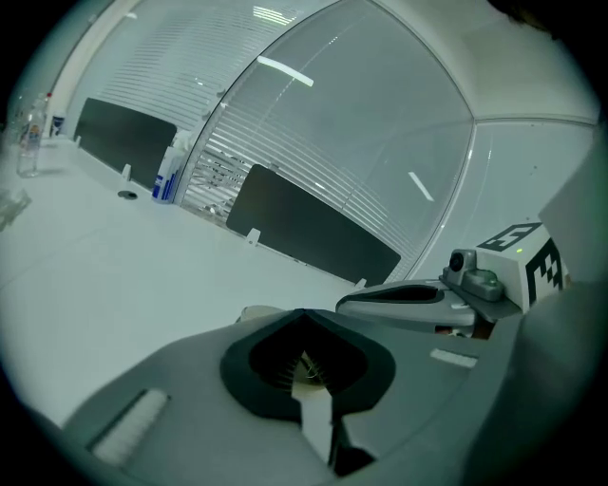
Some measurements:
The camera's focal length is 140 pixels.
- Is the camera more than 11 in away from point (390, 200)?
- Yes.
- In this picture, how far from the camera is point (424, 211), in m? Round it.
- 0.66 m.
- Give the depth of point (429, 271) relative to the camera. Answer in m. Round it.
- 0.69 m.
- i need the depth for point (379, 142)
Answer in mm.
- 493 mm.
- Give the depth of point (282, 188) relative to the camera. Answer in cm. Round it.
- 45 cm.
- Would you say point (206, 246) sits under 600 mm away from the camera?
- Yes.
